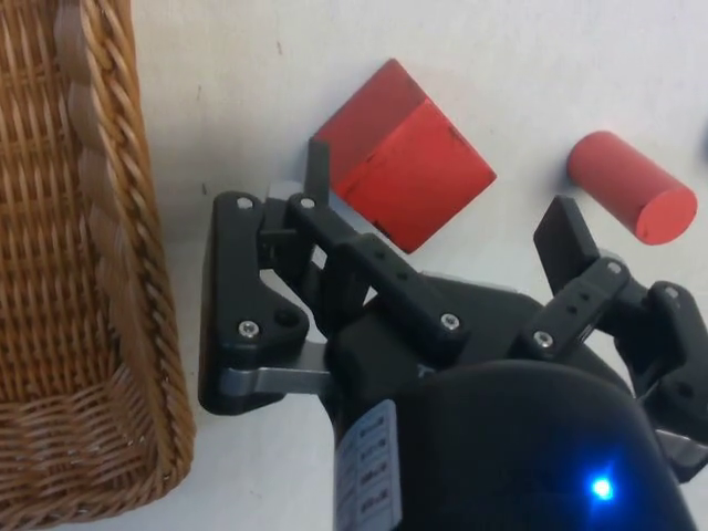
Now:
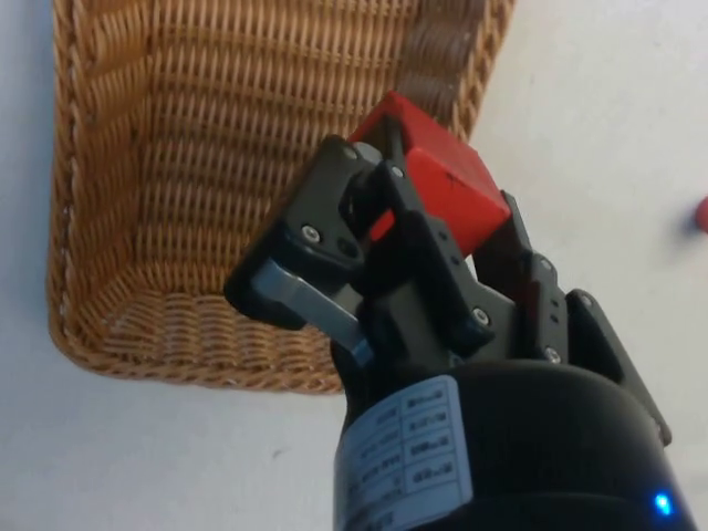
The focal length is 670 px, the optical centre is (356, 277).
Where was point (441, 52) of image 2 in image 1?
[72, 50]
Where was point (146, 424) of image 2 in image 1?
out of view
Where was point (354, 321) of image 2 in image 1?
moved
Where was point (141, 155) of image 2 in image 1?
out of view
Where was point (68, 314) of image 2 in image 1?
out of view
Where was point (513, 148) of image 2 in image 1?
[286, 142]
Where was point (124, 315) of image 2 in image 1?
out of view
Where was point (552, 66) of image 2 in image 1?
[297, 22]
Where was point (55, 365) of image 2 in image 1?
out of view
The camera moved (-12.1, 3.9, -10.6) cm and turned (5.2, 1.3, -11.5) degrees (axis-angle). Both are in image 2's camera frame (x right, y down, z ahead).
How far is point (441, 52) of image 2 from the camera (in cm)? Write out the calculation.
In image 1: (72, 50)
Lens distortion: small
With the camera's turn undone = (72, 50) rotated by (-5.2, -1.3, 11.5) degrees = (107, 62)
Disparity in x = 107 - 441 = -334 px
Pixels from centre = 107 - 356 = -249 px
Depth = (focal length * move right - pixels from centre * move ahead) / disparity = (670 * (-12.1) - (-249) * (-10.6)) / (-334) = (-8107 - 2639.4) / (-334) = -10746.4 / (-334) = 32.2 cm
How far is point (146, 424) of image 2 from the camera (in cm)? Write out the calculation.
In image 1: out of view, so can't triangulate
Estimated depth ~ 47.4 cm
